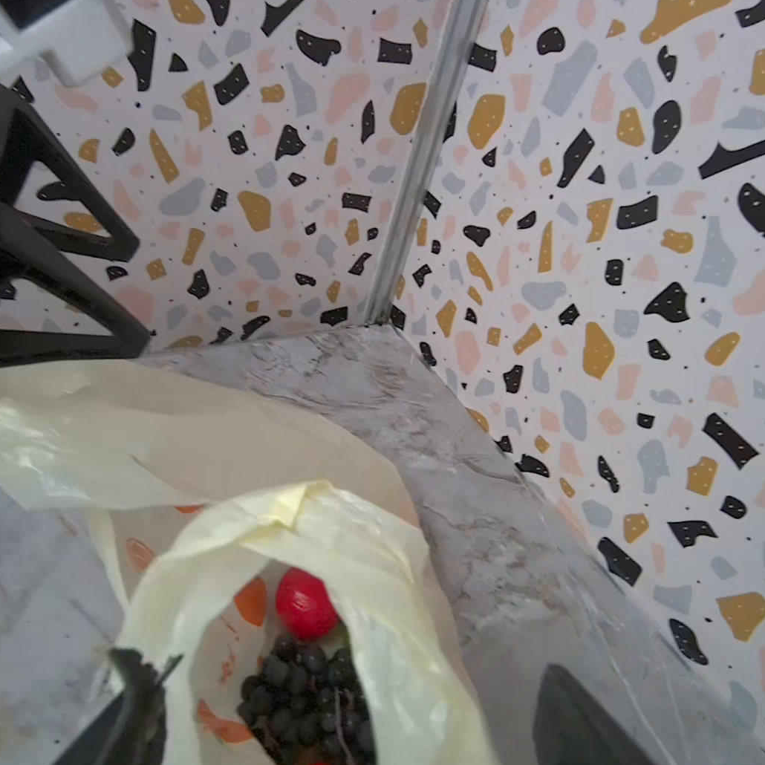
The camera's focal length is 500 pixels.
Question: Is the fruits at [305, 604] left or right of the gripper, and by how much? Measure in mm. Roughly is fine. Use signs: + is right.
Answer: -43

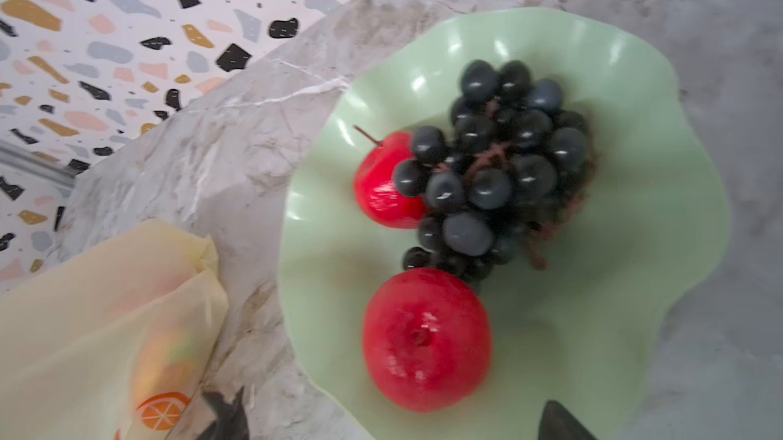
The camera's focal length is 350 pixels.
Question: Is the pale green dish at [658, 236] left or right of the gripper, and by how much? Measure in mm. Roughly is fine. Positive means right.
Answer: 110

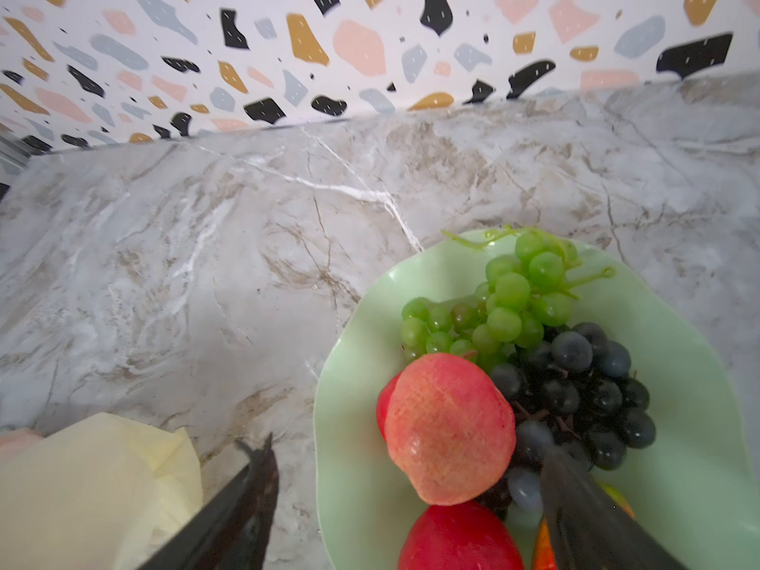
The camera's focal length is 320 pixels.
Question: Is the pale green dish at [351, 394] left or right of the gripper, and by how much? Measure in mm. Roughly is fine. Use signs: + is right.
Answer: -41

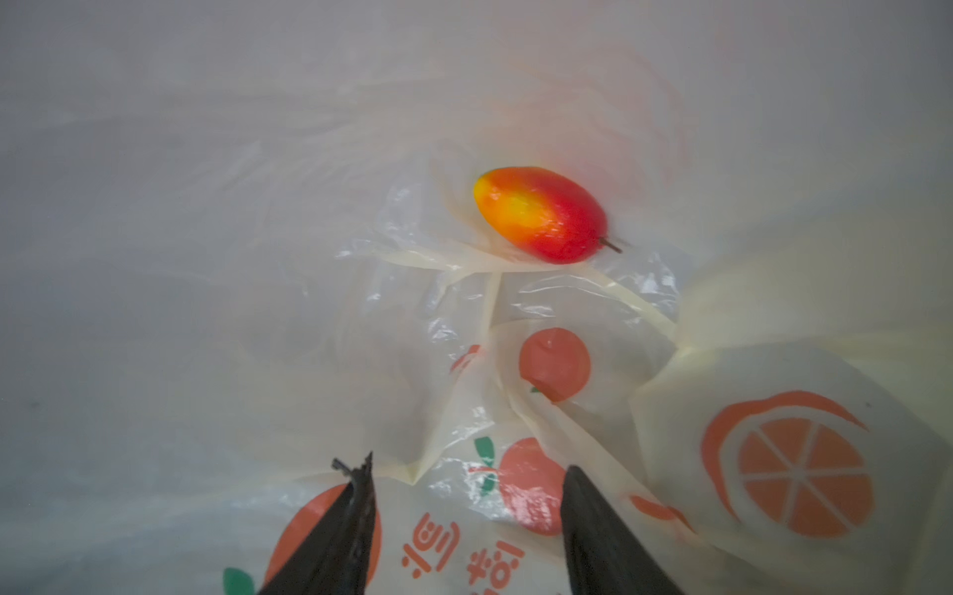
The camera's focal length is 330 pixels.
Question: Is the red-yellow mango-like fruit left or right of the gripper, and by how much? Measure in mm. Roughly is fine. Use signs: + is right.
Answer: 45

